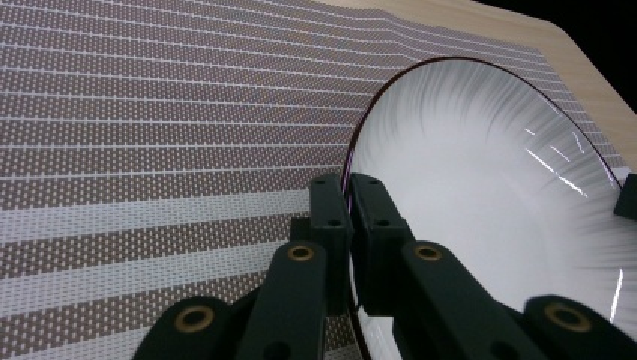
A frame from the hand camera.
Q: How far off is the point at (66, 309) from whoever took this picture? In metres, please. Round it.
A: Maybe 0.10 metres.
Q: What distance is the plate located at (481, 203) from the camera at? In metres, please. Round it.
A: The camera is 0.19 metres from the plate located at (481, 203).
Q: How much distance lies between the plate located at (481, 203) and the placemat located at (150, 135), point to point? In metres, please. Round it.
A: Roughly 0.18 metres in a straight line.
Q: How far is the placemat located at (150, 135) from me, looking through this camera? In metres, please. Round it.
A: About 0.14 metres from the camera.
Q: For my depth test, please say which of the point at (226, 141) and the point at (320, 24) is the farther object.
A: My answer is the point at (320, 24).
